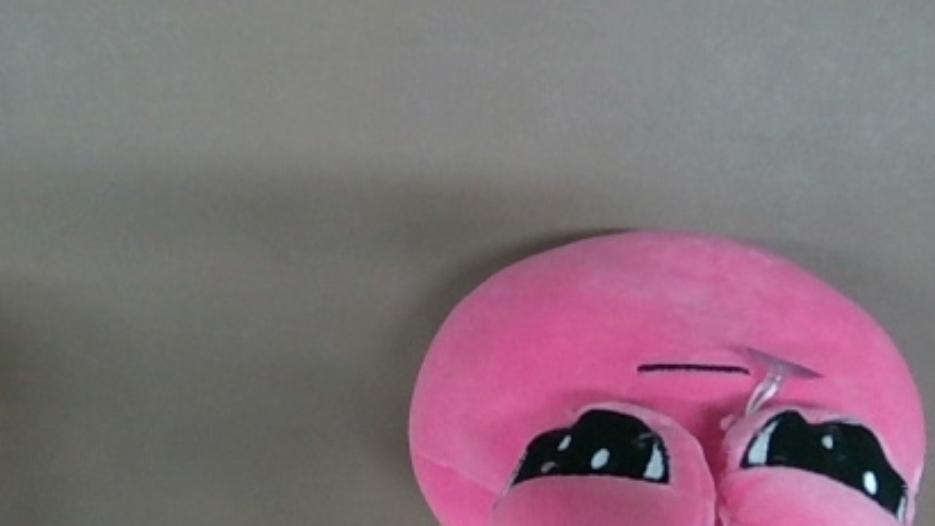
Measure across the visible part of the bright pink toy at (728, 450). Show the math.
Actual size ≈ 17.7 cm
Edges: (412, 450), (922, 450)
Size in the image = 922 − 412 = 510 px
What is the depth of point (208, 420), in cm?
40.5
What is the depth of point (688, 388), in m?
0.26
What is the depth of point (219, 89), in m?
0.37
